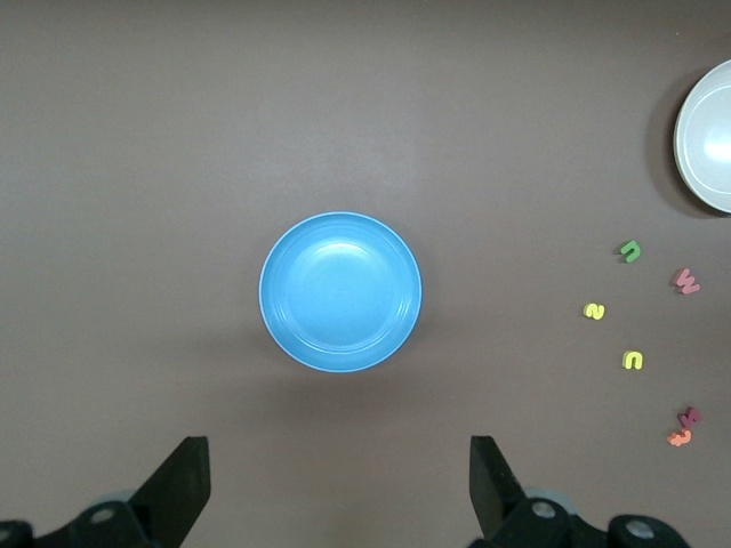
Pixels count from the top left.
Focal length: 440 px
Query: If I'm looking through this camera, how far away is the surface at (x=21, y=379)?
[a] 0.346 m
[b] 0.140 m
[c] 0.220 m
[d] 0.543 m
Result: d
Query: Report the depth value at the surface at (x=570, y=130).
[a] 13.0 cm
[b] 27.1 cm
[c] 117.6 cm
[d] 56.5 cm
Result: d
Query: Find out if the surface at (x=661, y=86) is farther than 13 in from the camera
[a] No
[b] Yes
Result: b
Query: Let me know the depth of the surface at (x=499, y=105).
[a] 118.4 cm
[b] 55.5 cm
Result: b
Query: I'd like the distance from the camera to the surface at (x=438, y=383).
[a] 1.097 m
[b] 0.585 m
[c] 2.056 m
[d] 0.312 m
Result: b
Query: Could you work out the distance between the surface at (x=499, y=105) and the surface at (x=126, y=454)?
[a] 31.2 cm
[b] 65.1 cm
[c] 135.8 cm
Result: b
